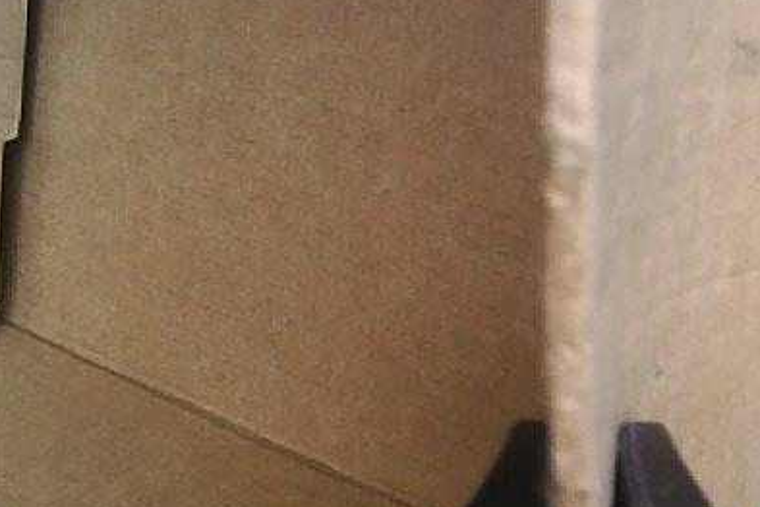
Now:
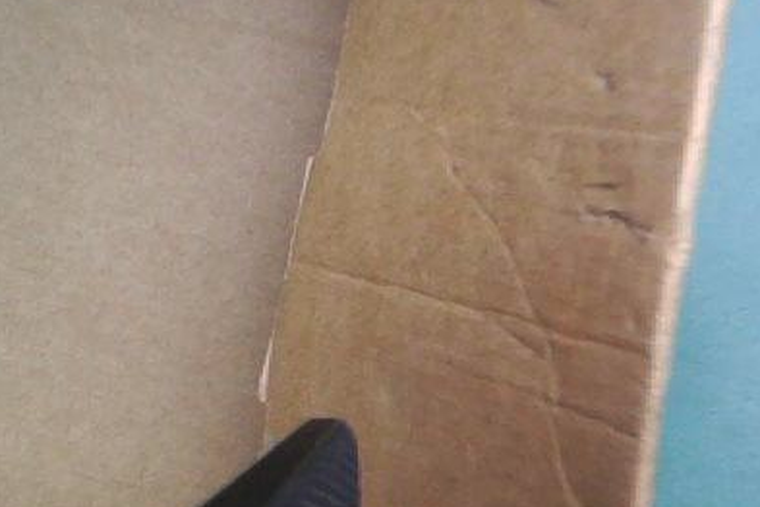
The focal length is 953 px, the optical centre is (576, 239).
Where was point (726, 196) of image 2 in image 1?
out of view
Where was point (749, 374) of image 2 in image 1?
out of view
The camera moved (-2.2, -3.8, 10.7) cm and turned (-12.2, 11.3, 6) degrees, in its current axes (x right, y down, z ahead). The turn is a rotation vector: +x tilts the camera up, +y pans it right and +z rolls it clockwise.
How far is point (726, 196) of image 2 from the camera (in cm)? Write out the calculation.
Same point in image 1: out of view, so can't triangulate
Depth by eye ≈ 26.0 cm
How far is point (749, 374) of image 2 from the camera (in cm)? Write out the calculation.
Same point in image 1: out of view, so can't triangulate
Depth by eye ≈ 26.1 cm
